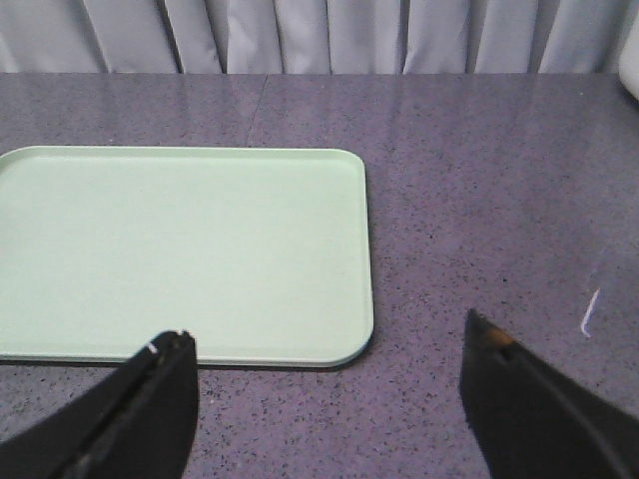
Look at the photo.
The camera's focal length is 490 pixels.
| the tray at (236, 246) distance along gripper axis (inches) | 11 |
| lateral move to align with the tray (inches; use signs: + is right) | -3 |
